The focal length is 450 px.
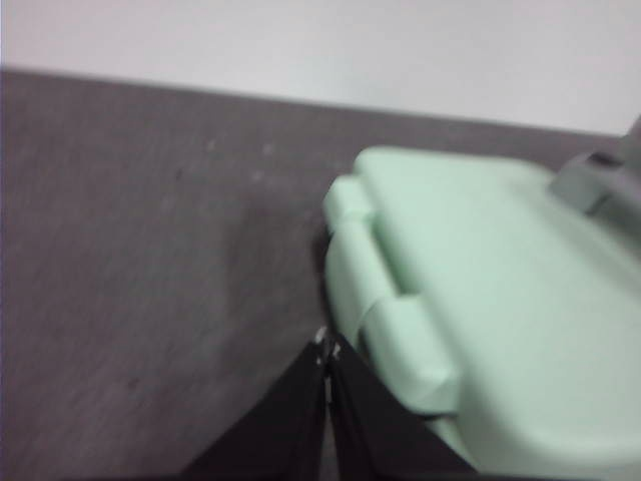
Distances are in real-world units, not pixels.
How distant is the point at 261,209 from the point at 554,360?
0.280 metres

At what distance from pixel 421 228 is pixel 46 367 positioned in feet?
0.707

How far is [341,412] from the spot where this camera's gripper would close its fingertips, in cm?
2.5

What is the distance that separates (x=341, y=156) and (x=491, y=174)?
0.231 meters

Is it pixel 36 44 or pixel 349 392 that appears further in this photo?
pixel 36 44

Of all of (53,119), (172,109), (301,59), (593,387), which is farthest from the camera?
(301,59)

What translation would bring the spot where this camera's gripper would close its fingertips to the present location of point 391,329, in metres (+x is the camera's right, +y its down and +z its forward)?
(0.027, 0.010, 0.081)

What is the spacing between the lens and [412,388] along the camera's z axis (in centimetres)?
18.7

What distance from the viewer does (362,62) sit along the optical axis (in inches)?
26.44

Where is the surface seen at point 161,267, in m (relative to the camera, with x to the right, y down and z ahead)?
(-0.117, 0.018, 0.321)

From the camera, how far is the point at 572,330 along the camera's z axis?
20.6cm

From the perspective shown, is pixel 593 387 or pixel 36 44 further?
pixel 36 44

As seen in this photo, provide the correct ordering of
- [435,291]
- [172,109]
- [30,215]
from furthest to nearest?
1. [172,109]
2. [30,215]
3. [435,291]

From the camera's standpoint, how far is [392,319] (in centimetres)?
20.8

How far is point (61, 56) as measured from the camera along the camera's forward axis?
1.957 feet

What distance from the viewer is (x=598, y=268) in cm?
25.5

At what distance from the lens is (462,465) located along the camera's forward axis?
0.224 feet

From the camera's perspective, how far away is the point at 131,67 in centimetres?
62.0

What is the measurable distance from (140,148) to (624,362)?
1.441 feet

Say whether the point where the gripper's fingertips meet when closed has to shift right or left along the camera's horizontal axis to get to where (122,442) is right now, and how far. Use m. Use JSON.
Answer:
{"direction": "left", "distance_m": 0.098}

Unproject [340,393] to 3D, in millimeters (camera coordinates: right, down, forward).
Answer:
(2, 32, 96)

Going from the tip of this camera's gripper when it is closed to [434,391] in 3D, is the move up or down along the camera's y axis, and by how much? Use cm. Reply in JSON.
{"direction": "down", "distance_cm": 3.1}

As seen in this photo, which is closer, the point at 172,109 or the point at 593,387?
the point at 593,387

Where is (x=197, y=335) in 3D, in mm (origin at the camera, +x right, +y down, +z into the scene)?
(-79, 57, 277)

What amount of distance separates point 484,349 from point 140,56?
606 mm

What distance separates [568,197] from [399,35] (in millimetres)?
440

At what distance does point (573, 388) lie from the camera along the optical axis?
177 millimetres
